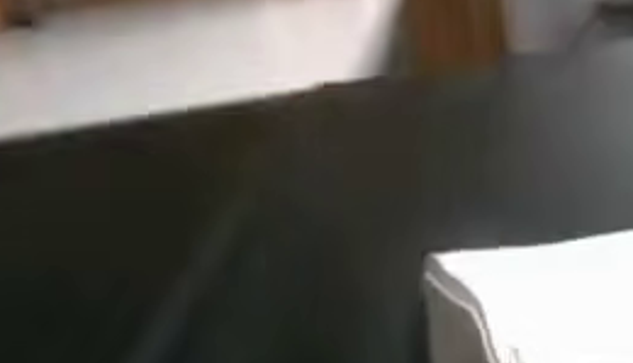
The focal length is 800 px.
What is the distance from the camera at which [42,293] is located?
15.87 inches

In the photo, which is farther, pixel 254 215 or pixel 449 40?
pixel 449 40

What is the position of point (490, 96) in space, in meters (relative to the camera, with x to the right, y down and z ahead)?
(0.109, -0.054, 0.496)

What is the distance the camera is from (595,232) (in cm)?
31.8

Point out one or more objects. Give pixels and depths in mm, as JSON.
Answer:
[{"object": "black table", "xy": [86, 339], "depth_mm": 354}]

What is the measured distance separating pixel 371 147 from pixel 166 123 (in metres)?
0.192

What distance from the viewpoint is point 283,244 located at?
386 mm

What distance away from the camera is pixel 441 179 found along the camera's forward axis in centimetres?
40.6

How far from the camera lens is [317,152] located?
0.480 metres

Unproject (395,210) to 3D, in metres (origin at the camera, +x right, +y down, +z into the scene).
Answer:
(0.039, 0.014, 0.388)

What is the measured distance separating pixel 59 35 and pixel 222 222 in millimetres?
720

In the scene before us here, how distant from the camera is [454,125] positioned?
1.537ft

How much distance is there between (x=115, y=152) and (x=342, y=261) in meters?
0.264

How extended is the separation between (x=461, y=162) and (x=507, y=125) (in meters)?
0.049

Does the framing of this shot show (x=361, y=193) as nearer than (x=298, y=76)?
Yes

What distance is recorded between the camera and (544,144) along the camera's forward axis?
0.412 m

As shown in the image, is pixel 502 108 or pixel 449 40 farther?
pixel 449 40

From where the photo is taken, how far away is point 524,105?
0.469 m
